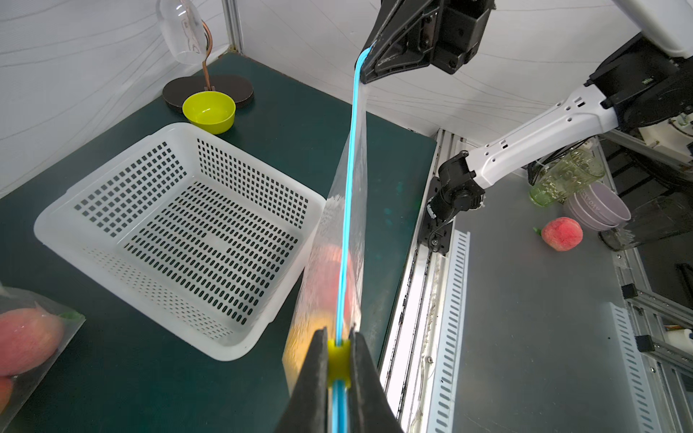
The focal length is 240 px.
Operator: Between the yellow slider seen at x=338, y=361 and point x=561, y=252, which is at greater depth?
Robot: point x=561, y=252
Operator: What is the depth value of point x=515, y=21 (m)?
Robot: Roughly 0.528m.
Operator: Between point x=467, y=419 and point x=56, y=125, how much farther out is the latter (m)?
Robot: 0.090m more distance.
